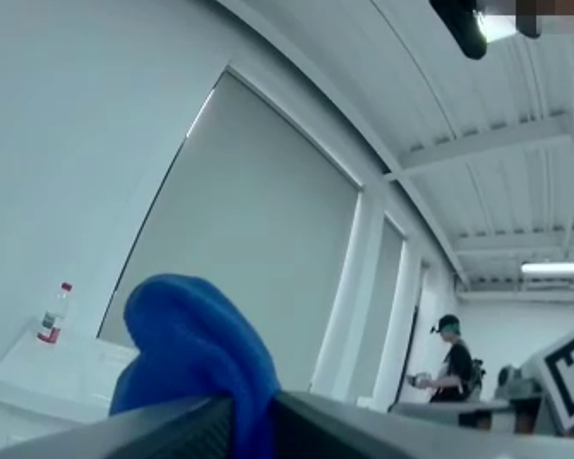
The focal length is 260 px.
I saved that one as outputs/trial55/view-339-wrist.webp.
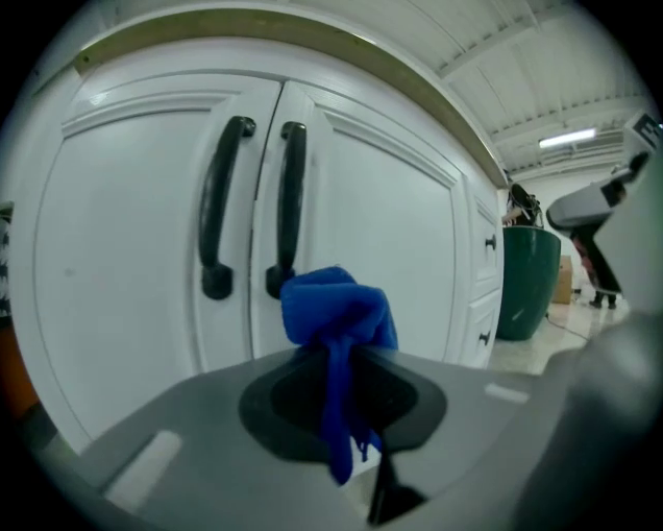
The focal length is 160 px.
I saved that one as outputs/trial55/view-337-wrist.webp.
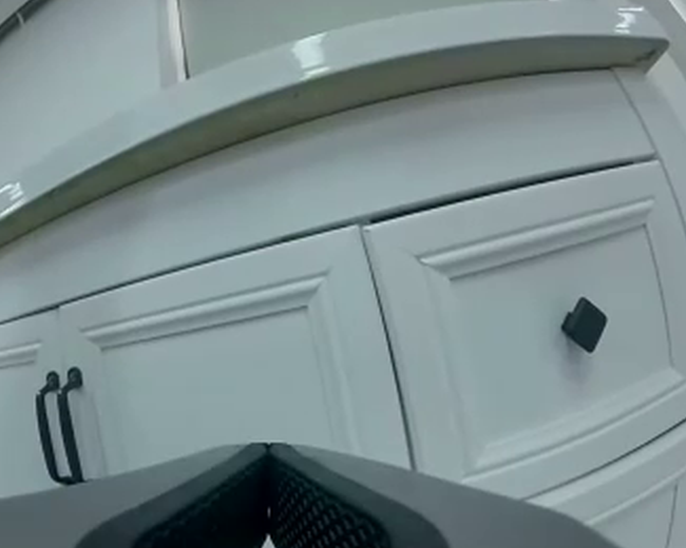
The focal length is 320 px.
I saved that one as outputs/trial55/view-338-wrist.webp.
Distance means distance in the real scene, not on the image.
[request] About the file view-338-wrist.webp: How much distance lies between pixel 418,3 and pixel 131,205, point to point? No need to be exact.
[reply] Approx. 1.3 metres.
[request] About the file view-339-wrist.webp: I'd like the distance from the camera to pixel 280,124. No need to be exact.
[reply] Approx. 1.8 metres.
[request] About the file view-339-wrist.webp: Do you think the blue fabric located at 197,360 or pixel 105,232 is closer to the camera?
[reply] The blue fabric located at 197,360.
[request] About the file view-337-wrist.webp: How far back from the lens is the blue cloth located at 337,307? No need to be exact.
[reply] Approx. 0.1 metres.
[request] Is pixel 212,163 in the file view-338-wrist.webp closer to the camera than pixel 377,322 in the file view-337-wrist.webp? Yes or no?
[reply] No.
